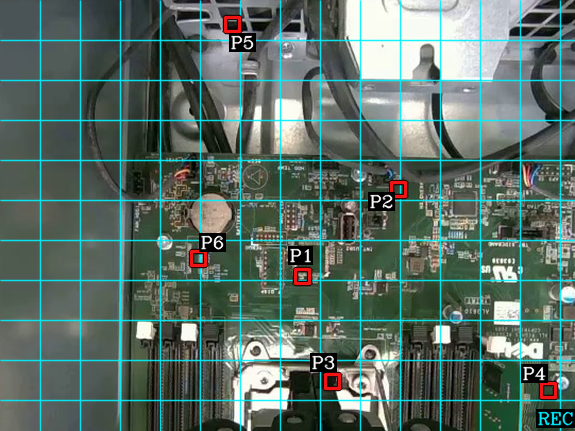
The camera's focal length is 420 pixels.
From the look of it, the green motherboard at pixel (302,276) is 21 centimeters from the camera.
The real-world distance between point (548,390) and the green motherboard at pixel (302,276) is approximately 13 centimeters.
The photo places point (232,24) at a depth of 21 centimeters.
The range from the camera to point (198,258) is 21 centimeters.
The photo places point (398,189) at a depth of 21 centimeters.
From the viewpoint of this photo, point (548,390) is 20 centimeters away.
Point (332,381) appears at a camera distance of 15 centimeters.
